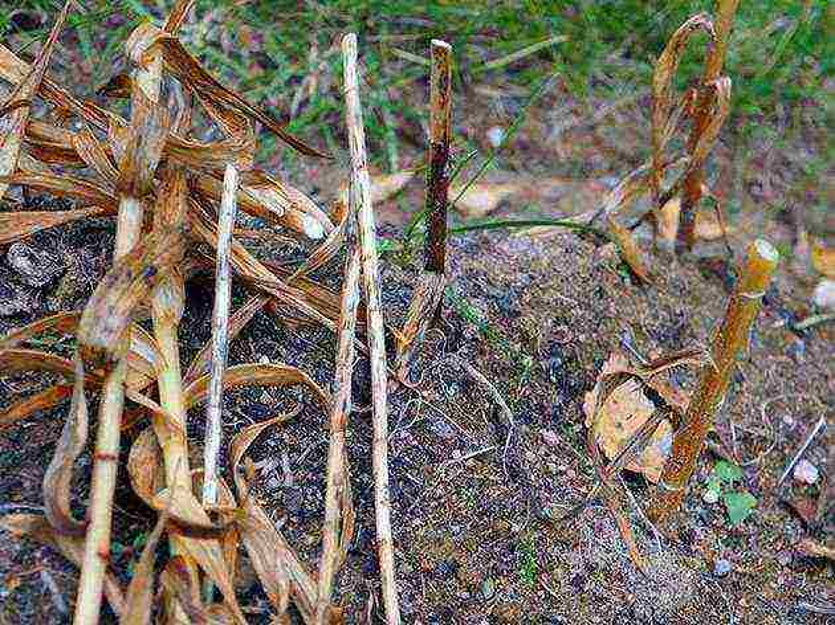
So which is further, pixel (677,340) or the fallen leaf at pixel (66,461)? Answer in JSON.
Answer: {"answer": "pixel (677,340)"}
Tell me if the brown dried stem at pixel (219,336) is beyond 2000 mm from the camera. Answer in JSON.
Answer: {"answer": false}
Say how far the brown dried stem at pixel (219,336) is from the reddish brown stalk at pixel (434,212). Measure in millimeters. Answer in JSON.
Answer: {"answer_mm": 158}
At what distance from the camera does the reddish brown stalk at pixel (434,212) appear? Measure in millimeters. Answer in JSON.
Answer: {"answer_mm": 890}
Give me the range from the camera to the small stone at pixel (32,265). Measure in millimeters. Answer in JSON.
Answer: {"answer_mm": 881}
The withered leaf at pixel (204,81) — depth? Measure in millimeters. Answer in JSON.
Answer: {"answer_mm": 881}
Check whether the distance from the camera to pixel (506,458) exceeds 2100 mm. Answer in JSON.
Answer: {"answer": false}
Tell me the distance from the camera to pixel (398,389). Measure in millimeters. Answer in JSON.
Answer: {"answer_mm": 895}
